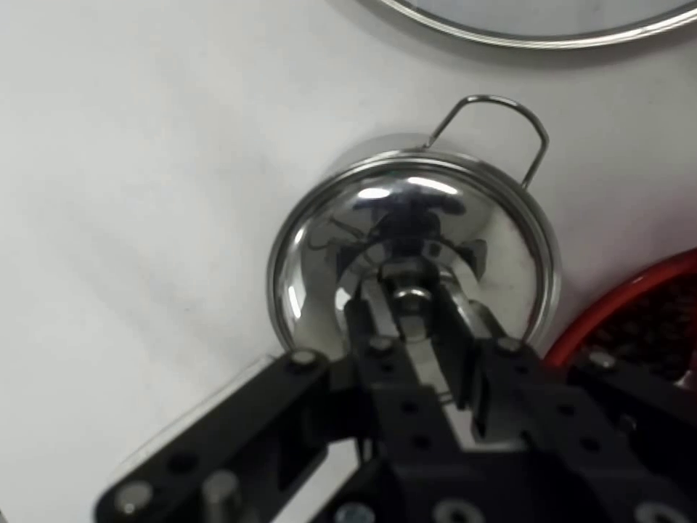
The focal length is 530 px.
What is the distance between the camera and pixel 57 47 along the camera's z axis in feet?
0.75

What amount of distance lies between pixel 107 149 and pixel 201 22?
7.4 cm

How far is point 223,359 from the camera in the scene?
0.27m

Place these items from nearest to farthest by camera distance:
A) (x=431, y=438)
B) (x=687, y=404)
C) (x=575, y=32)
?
(x=431, y=438), (x=687, y=404), (x=575, y=32)

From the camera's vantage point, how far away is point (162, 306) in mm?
267

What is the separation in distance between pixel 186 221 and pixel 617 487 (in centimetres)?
21.2

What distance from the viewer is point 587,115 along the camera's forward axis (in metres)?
0.22

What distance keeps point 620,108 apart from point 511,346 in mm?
138

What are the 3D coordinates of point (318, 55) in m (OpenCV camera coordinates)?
(-0.013, -0.086, 0.221)

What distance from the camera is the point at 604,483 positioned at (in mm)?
82

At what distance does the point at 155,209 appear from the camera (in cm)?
25.0

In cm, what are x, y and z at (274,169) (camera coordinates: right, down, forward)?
(-3.4, -4.1, 23.8)

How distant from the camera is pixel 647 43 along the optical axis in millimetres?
210

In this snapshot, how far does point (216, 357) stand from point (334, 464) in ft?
0.27

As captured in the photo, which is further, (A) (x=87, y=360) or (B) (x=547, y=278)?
(A) (x=87, y=360)

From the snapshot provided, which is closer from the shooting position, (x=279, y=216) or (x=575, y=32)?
(x=575, y=32)

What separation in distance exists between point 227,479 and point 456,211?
0.403 ft

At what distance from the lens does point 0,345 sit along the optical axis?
286 mm

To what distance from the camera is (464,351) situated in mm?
144

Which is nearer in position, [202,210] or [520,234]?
[520,234]

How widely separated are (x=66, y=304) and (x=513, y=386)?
0.795ft

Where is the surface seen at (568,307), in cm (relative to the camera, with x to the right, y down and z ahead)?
(9.9, 2.1, 24.8)

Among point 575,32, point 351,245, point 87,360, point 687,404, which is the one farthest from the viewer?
point 87,360
